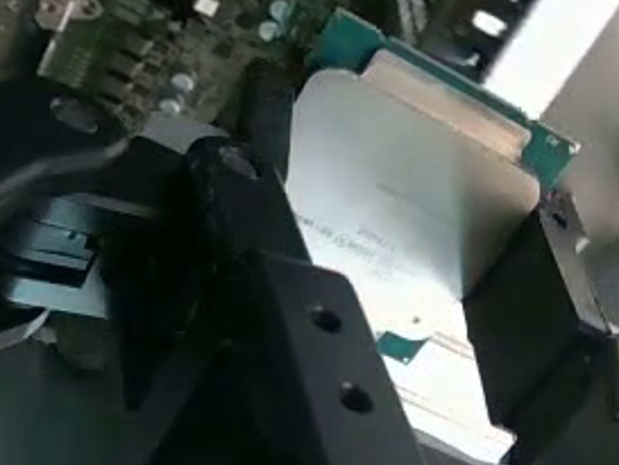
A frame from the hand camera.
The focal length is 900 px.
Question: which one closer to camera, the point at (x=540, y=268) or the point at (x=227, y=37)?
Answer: the point at (x=540, y=268)

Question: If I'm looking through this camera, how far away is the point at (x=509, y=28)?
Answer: approximately 0.201 meters

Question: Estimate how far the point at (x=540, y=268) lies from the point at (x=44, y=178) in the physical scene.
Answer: approximately 0.076 meters

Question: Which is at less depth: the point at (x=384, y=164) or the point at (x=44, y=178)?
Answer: the point at (x=44, y=178)

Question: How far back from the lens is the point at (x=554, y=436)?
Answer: approximately 0.114 meters

